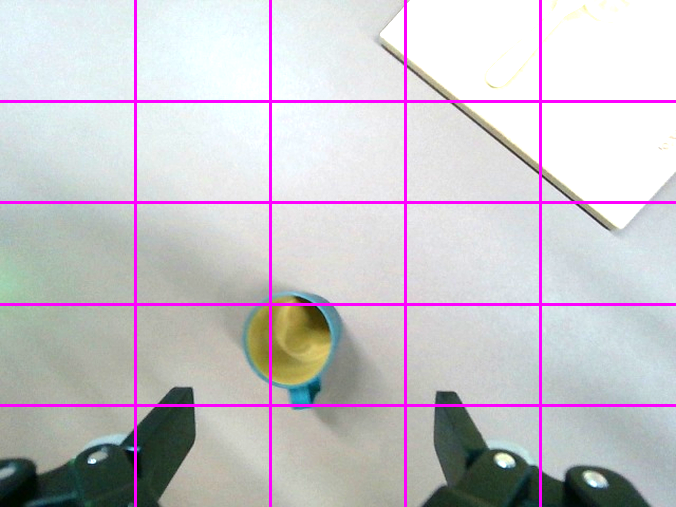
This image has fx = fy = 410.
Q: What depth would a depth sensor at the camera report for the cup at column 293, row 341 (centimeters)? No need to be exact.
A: Estimated at 43cm.
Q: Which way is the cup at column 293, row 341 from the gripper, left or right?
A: I'm going with left.
